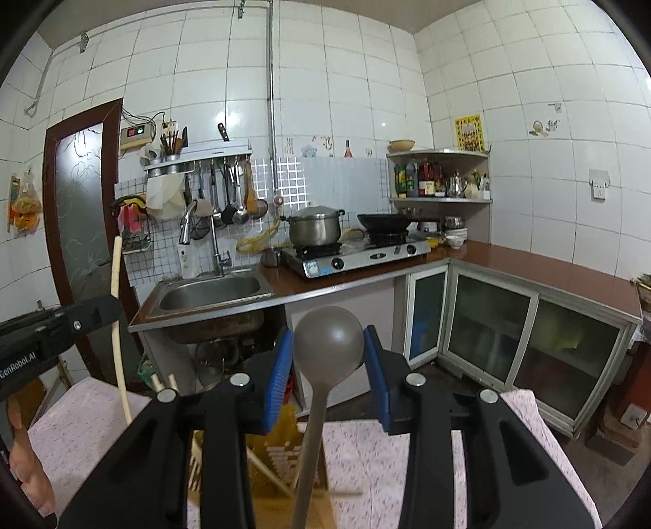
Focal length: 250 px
Q: please estimate depth for the spot at (x=242, y=245)
Give it in centimeters.
A: 130.3
Q: The spot at (x=468, y=329): less than 200 cm from camera? Write 1 for yes and 0 for no.
A: 1
Q: How far is the spot at (x=178, y=289) to the spot at (x=353, y=279)? Give it in centimeters.
A: 82.5
Q: I want the one farther from the camera, the spot at (x=276, y=394) or the spot at (x=178, y=289).
A: spot at (x=178, y=289)
Q: Depth estimate for the spot at (x=241, y=290), please. Give it in centimeters.
A: 112.6
Q: Are the camera and the spot at (x=359, y=301) separated by more than 260 cm? Write 1 for yes and 0 for no.
A: 0
Q: Estimate, in the real 3D scene, the distance from the spot at (x=241, y=290) to the spot at (x=242, y=245). Give it in centimeters.
A: 29.4
